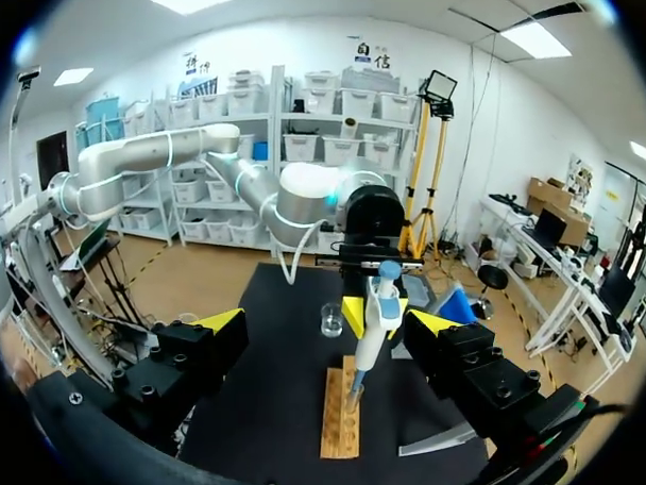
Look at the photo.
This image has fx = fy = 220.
510cm — is point (191, 212) closer than that to the camera? (yes/no)
Answer:
Yes
Quick sanity check: point (265, 383) more than 28cm out from the camera? (yes/no)
Answer:
Yes
Please determine how far apart point (243, 118) and point (220, 252) are. [centimetres]
Answer:
Approx. 139cm
How far away from the viewer does point (233, 307) sit? [centimetres]
Answer:
Approx. 161cm
